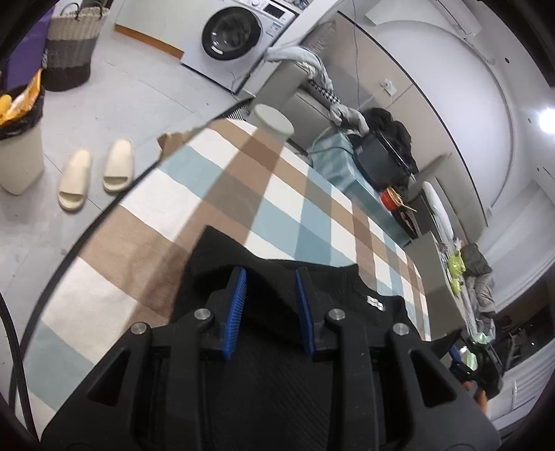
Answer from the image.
Question: Please compute the straight-line distance between the white cup near 274,121 and the spot at pixel 329,61. Give it in cm. Return JSON.
Answer: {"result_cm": 123.8}

Question: For this image, determine the depth of the spot at pixel 319,356. Give it in cm. Return JSON.
Answer: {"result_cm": 6.5}

Question: Determine the distance from the spot at pixel 189,256 to the spot at pixel 319,356. Give it in cm. Return JSON.
Answer: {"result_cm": 17.3}

